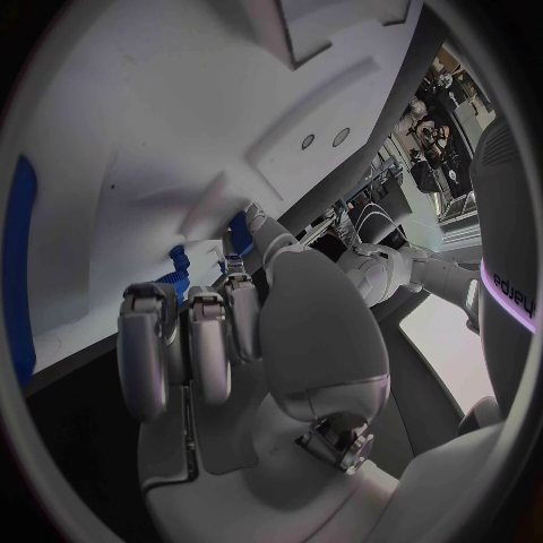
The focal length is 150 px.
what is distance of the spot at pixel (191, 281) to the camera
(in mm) About 216 millimeters from the camera.
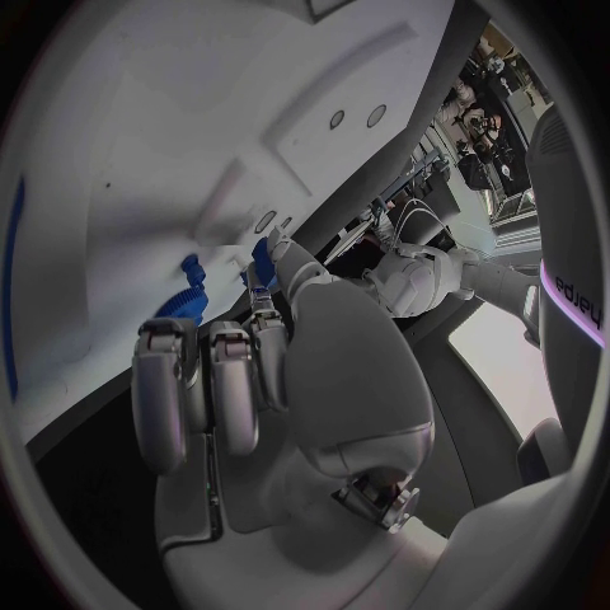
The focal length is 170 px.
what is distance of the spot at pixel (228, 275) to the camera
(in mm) About 196 millimeters from the camera.
